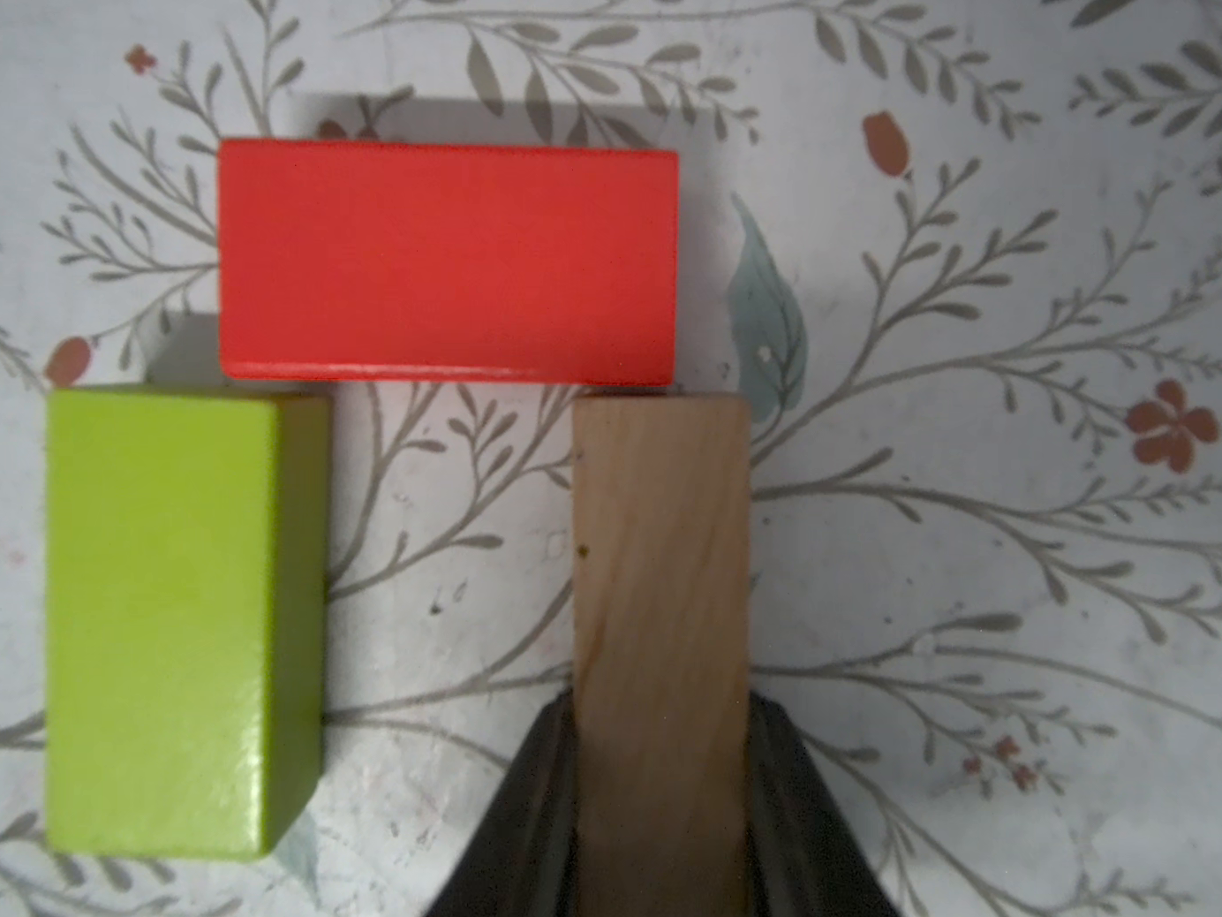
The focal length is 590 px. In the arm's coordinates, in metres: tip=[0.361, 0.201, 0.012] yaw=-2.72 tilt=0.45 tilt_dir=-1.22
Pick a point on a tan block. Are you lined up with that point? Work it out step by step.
Tan block: pixel (660, 610)
Going straight down, the gripper lands at: (674, 734)
Offset right in the image: about -0.003 m
Offset up in the image: about 0.023 m
Image right, in the arm's axes = (cos(yaw), sin(yaw)) = (cos(-2.72), sin(-2.72)) = (-0.912, -0.409)
Image up, in the arm's axes = (-sin(yaw), cos(yaw)) = (0.409, -0.912)
Move = offset right * image right + offset up * image up = -0.003 * (-0.912, -0.409) + 0.023 * (0.409, -0.912) = (0.012, -0.020) m
Goal = tip + move = (0.361, 0.201) + (0.012, -0.020) = (0.373, 0.181) m
Distance to move = sqrt(0.012^2 + (-0.020)^2) = 0.023 m
Lined up (within 0.02 m)? 0.023 >= 0.02, so no
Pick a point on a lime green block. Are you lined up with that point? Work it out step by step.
Lime green block: pixel (181, 619)
Going straight down, the gripper lands at: (674, 734)
Offset right in the image: about -0.067 m
Offset up in the image: about 0.021 m
Image right, in the arm's axes = (cos(yaw), sin(yaw)) = (cos(-2.72), sin(-2.72)) = (-0.912, -0.409)
Image up, in the arm's axes = (-sin(yaw), cos(yaw)) = (0.409, -0.912)
Move = offset right * image right + offset up * image up = -0.067 * (-0.912, -0.409) + 0.021 * (0.409, -0.912) = (0.070, 0.008) m
Goal = tip + move = (0.361, 0.201) + (0.070, 0.008) = (0.431, 0.209) m
Distance to move = sqrt(0.070^2 + 0.008^2) = 0.070 m
Lined up (within 0.02 m)? 0.070 >= 0.02, so no
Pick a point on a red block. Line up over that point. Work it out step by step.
Red block: pixel (448, 261)
Going straight down, the gripper lands at: (674, 734)
Offset right in the image: about -0.031 m
Offset up in the image: about 0.066 m
Image right, in the arm's axes = (cos(yaw), sin(yaw)) = (cos(-2.72), sin(-2.72)) = (-0.912, -0.409)
Image up, in the arm's axes = (-sin(yaw), cos(yaw)) = (0.409, -0.912)
Move = offset right * image right + offset up * image up = -0.031 * (-0.912, -0.409) + 0.066 * (0.409, -0.912) = (0.055, -0.048) m
Goal = tip + move = (0.361, 0.201) + (0.055, -0.048) = (0.416, 0.153) m
Distance to move = sqrt(0.055^2 + (-0.048)^2) = 0.073 m
Lined up before moving (within 0.02 m)? 0.073 >= 0.02, so no
